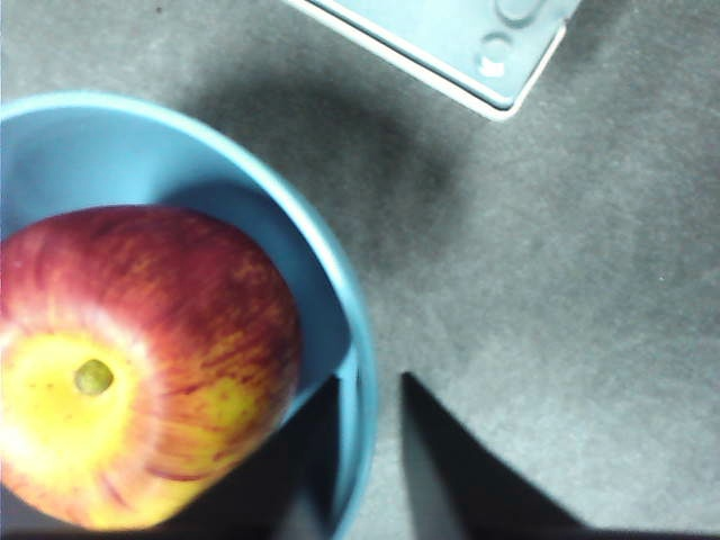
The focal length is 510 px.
The point at (587, 456) and the point at (320, 444): distance, in m? Tell me briefly. 0.093 m or so.
Of the point at (320, 444) and the point at (435, 340), which sits deeper in the scene? Tell me briefly. the point at (435, 340)
Is the point at (587, 456) more remote from the camera than the point at (227, 437)? Yes.
How distant is the point at (227, 437) from the point at (682, 188), in m? Tell me briefly. My estimate is 0.124 m.
Estimate how far from the lens the point at (540, 115) is. Answer in m. Tell me briefly. 0.133 m, roughly.
